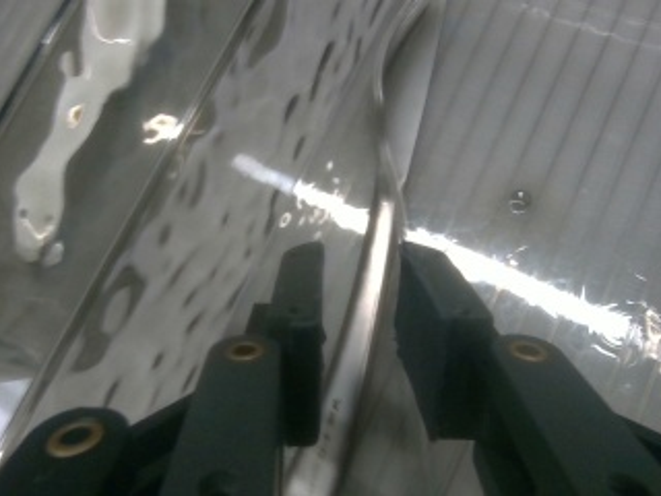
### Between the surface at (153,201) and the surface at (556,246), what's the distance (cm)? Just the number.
12.6

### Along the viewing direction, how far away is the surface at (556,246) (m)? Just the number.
0.150

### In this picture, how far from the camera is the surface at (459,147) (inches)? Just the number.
6.4

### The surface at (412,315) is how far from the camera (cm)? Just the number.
9.2

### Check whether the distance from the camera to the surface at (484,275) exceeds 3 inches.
yes

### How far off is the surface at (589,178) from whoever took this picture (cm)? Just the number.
15.3

